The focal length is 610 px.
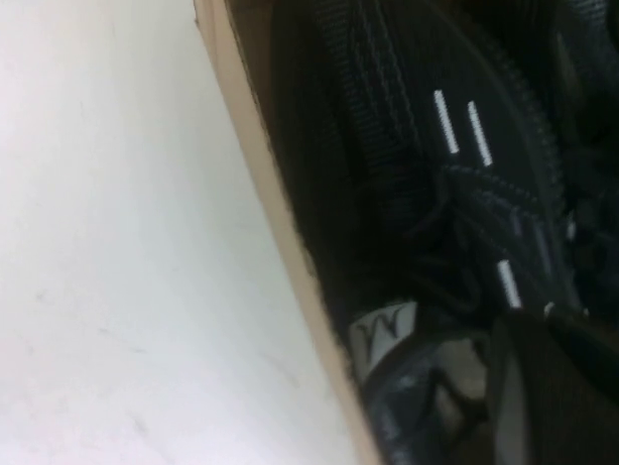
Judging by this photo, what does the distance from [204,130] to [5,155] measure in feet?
0.311

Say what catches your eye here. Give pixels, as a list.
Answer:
- shoe (436, 160)

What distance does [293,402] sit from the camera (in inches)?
11.12

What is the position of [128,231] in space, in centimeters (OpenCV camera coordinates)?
(-8.5, 0.0, 28.9)

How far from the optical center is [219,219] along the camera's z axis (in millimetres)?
291

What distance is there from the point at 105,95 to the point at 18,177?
0.056 meters

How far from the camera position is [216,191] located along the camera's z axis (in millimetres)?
292

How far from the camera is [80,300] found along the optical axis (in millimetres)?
281

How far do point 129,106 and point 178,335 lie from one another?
0.112 m

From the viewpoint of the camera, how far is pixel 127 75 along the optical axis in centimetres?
30.2

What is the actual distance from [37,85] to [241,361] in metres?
0.169

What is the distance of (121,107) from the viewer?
0.297m

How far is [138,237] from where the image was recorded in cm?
28.8

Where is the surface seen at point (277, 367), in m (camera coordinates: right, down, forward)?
(-0.015, 0.063, 0.284)

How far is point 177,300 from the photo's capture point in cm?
28.5
